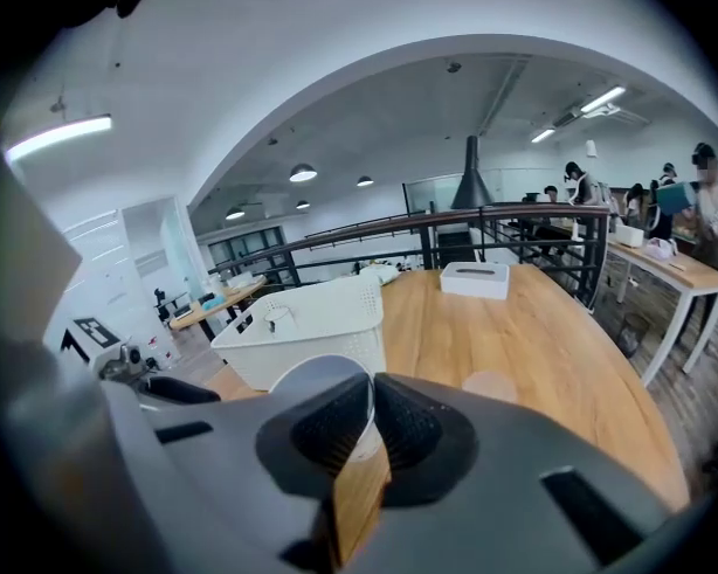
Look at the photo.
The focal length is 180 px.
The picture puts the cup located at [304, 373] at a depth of 13.0 centimetres.
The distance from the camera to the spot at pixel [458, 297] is 50.7 centimetres.
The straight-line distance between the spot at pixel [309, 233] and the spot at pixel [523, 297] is 649.5 centimetres.
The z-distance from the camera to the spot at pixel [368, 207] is 603.6 centimetres.
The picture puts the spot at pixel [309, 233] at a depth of 614.9 centimetres.
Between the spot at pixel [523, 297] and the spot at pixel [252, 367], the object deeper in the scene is the spot at pixel [523, 297].
